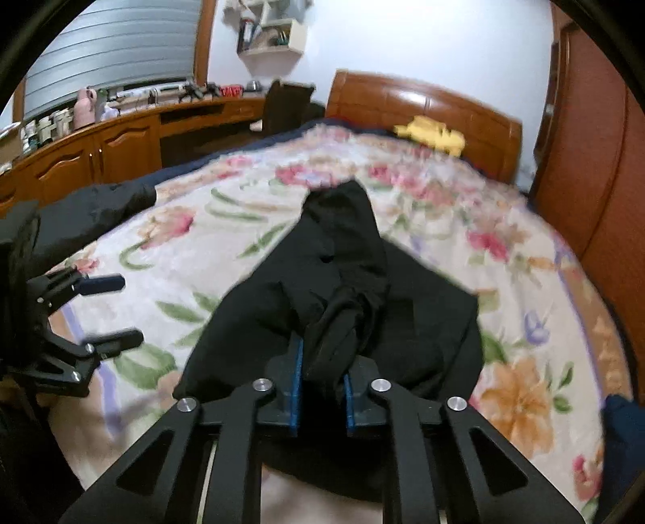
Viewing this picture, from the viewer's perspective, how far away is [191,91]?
1.124 metres

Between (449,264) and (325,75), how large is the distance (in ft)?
6.172

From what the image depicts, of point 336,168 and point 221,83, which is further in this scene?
point 221,83

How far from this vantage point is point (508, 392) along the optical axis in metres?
0.214

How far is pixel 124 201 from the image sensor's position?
405 mm

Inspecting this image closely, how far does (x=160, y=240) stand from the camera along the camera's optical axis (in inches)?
14.73

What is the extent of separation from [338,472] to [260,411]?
4.92 inches

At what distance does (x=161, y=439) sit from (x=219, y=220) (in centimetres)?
44.6

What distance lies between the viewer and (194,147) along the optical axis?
48.94 inches

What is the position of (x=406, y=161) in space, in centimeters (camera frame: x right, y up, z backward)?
(42.0, 55.8, -108.6)

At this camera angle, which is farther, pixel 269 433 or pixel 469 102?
pixel 469 102

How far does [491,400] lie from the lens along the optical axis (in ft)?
0.680

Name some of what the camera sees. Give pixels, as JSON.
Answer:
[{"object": "black garment", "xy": [343, 282]}]

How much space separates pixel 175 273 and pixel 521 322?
54.8 centimetres

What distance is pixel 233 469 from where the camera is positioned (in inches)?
1.63

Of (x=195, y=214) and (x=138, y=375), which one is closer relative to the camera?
(x=138, y=375)

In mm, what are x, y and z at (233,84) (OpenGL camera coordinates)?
(-753, 1640, -1580)

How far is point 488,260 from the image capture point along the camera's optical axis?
17.06 inches
